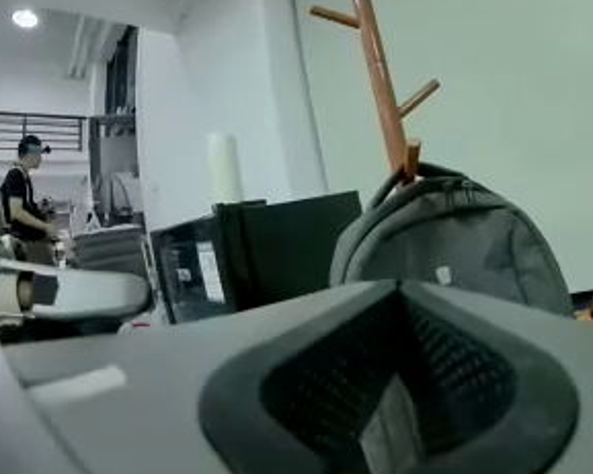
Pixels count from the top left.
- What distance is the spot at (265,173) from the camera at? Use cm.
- 156.3 cm
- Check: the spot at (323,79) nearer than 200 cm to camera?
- yes
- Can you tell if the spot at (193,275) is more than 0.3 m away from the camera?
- yes
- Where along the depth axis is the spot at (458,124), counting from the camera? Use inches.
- 38.1 in
